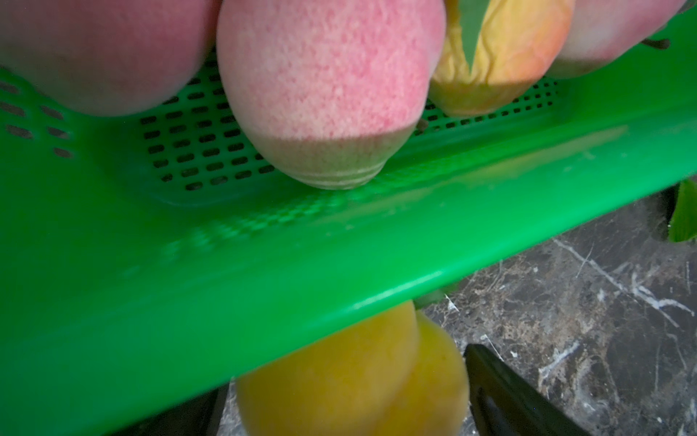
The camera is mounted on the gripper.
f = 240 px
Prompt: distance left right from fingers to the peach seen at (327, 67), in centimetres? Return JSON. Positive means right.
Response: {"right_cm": -0.5}

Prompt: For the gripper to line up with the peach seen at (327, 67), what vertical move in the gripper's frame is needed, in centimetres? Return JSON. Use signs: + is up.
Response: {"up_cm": 9.2}

